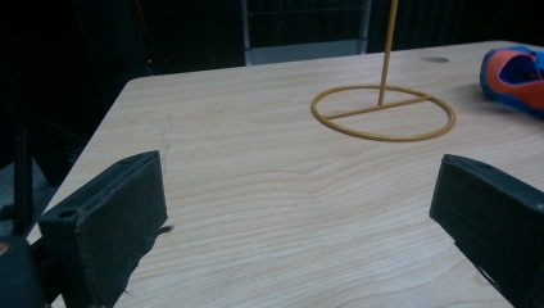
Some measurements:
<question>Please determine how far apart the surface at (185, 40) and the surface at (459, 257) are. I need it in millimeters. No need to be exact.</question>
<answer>1769</answer>
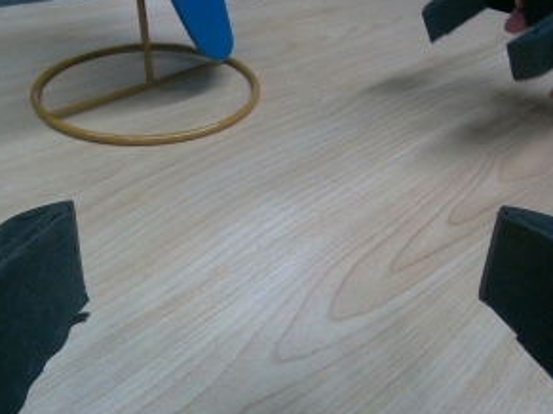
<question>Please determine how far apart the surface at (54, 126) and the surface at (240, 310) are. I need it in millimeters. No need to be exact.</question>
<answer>173</answer>
